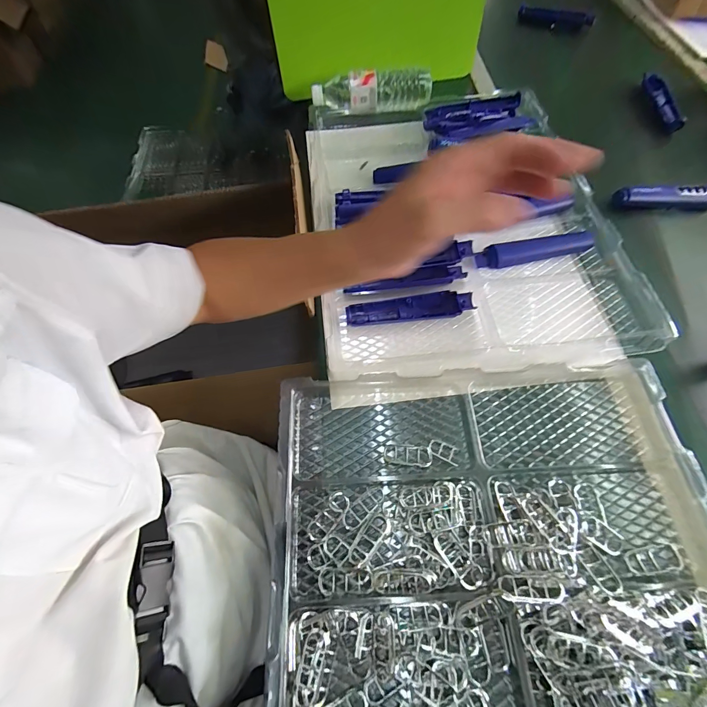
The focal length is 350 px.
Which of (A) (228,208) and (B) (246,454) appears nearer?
(B) (246,454)

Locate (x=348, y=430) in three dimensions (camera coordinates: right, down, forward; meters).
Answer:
(-0.005, 0.089, 0.403)

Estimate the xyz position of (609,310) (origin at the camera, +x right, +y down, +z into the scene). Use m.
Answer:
(0.344, -0.058, 0.466)

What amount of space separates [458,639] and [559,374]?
0.970ft

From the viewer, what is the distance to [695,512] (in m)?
0.354

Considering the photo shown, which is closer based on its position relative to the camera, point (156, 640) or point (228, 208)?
point (156, 640)

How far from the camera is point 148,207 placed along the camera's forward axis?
22.88 inches

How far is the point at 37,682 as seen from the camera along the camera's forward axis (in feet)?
0.737

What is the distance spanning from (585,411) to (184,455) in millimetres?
479

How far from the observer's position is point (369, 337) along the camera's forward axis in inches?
18.12

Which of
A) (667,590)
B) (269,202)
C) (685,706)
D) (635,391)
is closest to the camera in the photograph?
(685,706)

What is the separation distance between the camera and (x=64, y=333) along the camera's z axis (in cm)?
24.3

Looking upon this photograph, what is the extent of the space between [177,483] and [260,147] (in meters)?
1.055

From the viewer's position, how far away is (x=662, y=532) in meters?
0.351

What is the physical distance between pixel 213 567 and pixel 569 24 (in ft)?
4.326

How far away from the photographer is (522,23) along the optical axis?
0.871 metres

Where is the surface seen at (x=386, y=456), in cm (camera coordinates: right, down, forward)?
(3.7, 11.5, 38.7)

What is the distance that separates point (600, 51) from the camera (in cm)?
87.8

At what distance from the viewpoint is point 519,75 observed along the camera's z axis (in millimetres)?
961

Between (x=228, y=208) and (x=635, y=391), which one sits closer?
(x=635, y=391)

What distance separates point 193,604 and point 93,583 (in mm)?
90

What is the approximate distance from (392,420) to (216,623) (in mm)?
256

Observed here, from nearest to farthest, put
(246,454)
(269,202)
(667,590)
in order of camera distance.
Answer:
(667,590) → (246,454) → (269,202)
